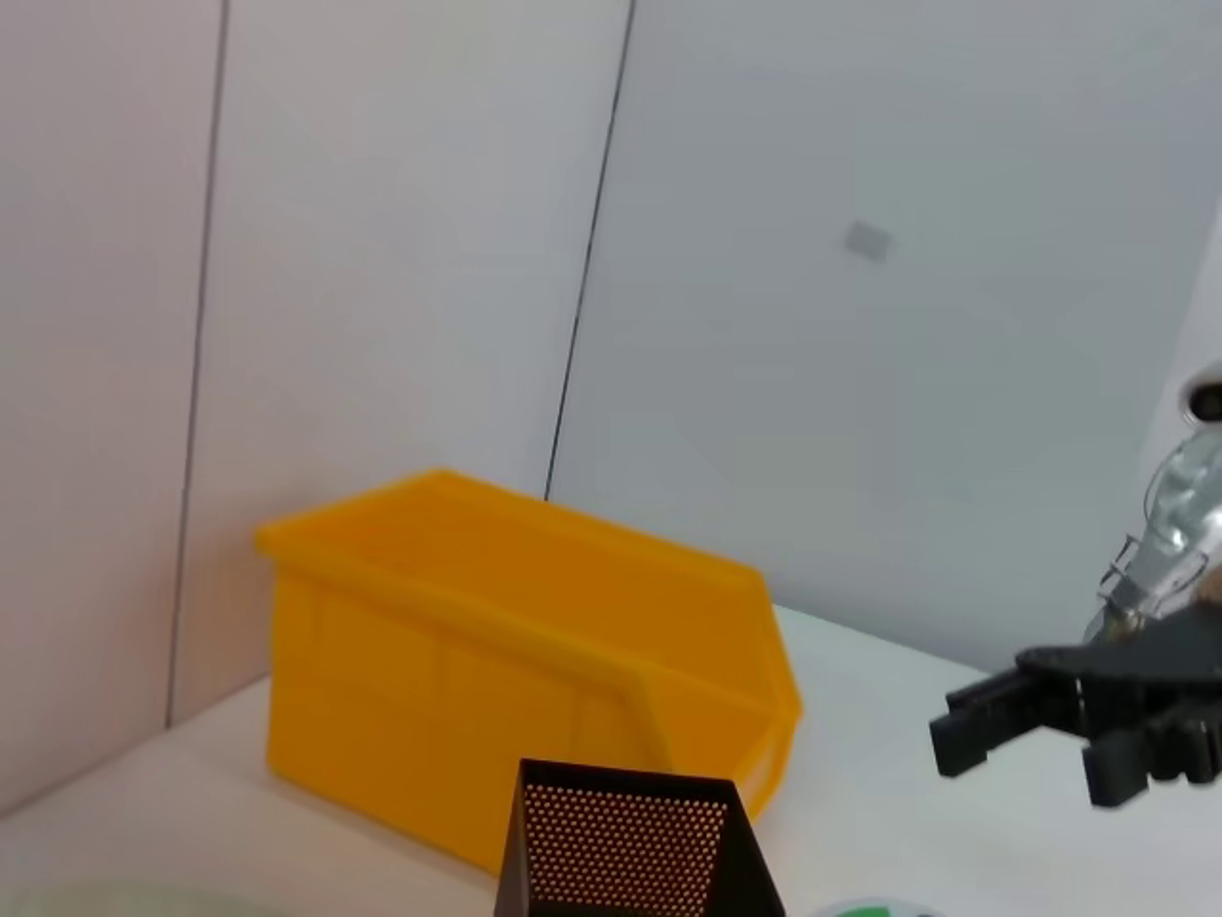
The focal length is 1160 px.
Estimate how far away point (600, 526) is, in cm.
55.5
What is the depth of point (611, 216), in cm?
85.4
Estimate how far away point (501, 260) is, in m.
0.734
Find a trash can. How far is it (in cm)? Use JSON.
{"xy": [499, 669], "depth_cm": 45.1}
